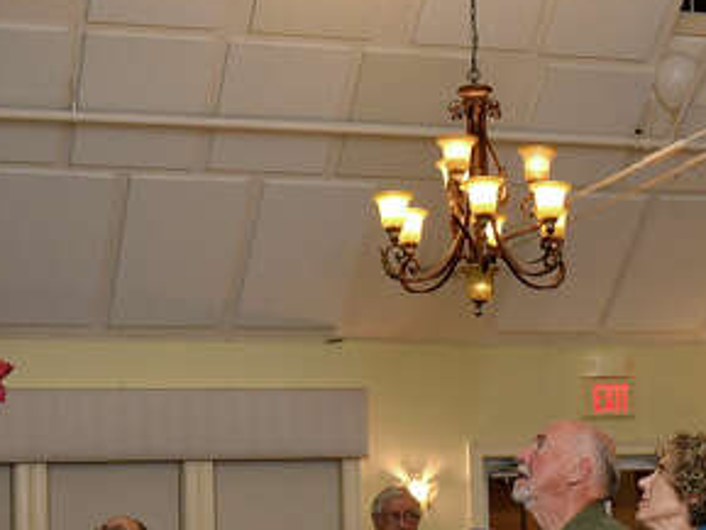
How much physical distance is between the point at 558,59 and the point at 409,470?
261 centimetres

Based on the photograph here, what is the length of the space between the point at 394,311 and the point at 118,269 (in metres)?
1.61

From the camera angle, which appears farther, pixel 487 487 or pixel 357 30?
pixel 487 487

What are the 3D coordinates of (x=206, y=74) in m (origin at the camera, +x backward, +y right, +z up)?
(-8.50, -0.71, 0.93)

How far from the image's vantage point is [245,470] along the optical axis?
981 cm

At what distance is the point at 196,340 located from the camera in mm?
9684

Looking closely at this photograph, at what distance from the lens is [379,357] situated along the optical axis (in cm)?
999

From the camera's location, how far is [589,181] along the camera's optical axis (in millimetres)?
9419

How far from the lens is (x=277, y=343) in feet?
32.2

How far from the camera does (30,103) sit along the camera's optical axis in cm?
838

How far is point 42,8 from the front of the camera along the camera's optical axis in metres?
8.14

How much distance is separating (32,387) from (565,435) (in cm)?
567

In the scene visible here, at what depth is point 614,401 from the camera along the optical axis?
34.0 feet

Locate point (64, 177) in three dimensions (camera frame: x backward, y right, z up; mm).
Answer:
(-8703, -1428, 435)

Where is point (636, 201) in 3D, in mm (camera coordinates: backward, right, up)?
(-9617, 1577, 353)

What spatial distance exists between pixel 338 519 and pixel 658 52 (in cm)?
318

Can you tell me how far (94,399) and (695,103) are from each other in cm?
359

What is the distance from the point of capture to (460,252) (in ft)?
21.2

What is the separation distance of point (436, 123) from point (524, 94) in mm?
475
